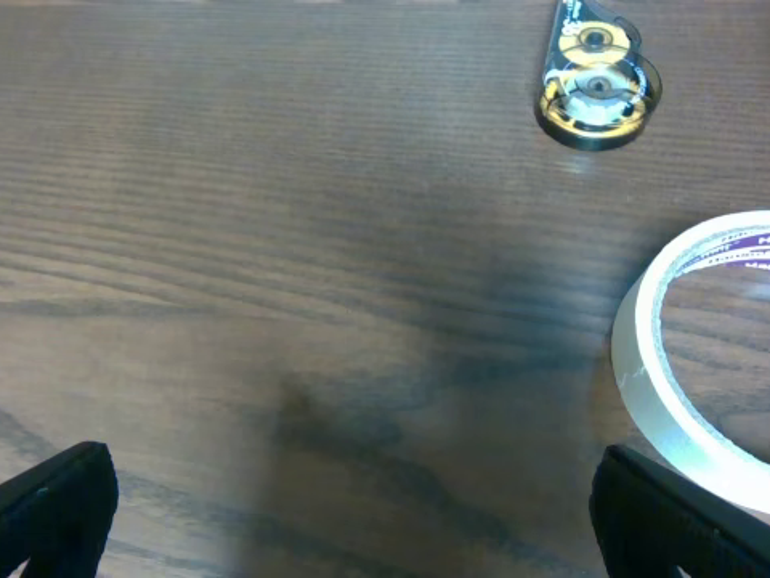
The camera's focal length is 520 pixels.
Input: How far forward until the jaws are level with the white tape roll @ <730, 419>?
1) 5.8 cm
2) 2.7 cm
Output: 1
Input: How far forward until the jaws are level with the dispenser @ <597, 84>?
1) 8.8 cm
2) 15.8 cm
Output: 2
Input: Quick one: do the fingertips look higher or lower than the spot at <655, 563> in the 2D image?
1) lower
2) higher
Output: 2
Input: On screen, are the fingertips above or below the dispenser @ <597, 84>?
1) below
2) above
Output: 1
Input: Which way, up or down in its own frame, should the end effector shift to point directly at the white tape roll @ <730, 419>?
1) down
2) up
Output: 1
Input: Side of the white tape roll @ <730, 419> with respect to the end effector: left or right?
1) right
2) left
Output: 1
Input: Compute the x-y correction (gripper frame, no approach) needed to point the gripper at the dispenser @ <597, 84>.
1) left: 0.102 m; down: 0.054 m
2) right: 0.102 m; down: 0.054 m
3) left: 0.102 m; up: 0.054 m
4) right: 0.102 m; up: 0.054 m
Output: 4
